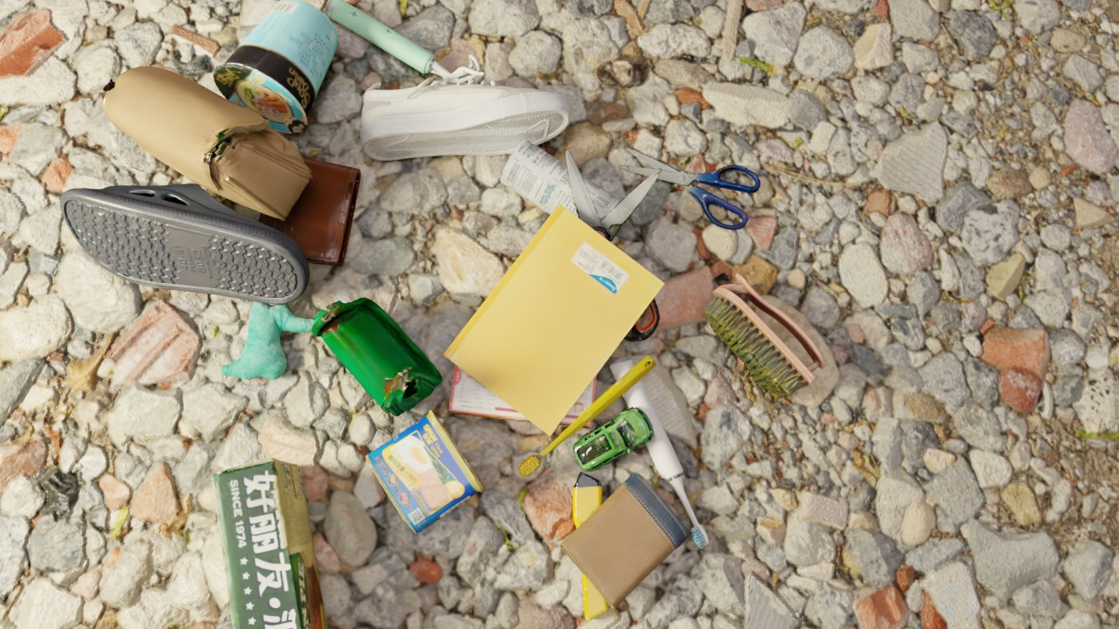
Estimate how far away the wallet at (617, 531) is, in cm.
83.9
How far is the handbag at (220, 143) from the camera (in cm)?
83.8
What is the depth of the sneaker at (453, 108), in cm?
92.1
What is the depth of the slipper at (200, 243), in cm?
86.2
